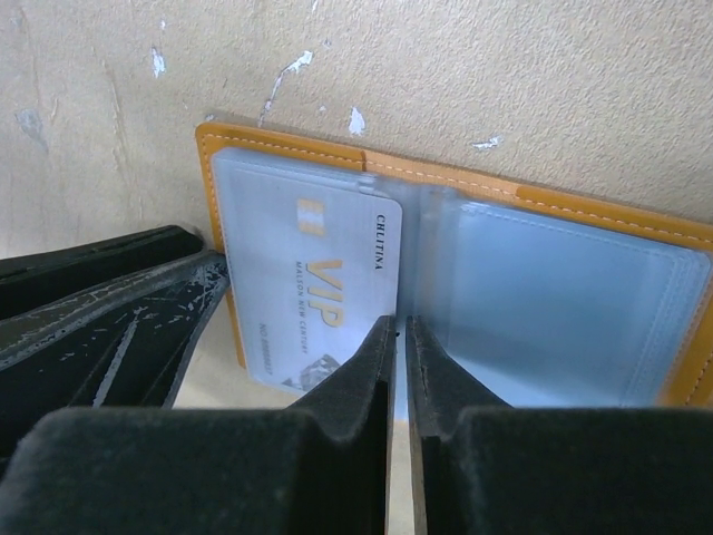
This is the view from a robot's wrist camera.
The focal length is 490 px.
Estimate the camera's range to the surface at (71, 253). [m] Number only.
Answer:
0.163
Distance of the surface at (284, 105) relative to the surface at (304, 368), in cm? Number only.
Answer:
9.1
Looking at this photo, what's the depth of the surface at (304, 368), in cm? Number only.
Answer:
17.8
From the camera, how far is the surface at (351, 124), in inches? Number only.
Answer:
5.3
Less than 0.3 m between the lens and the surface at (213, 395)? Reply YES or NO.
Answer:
YES.
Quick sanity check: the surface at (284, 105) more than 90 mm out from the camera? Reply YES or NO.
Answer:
YES.
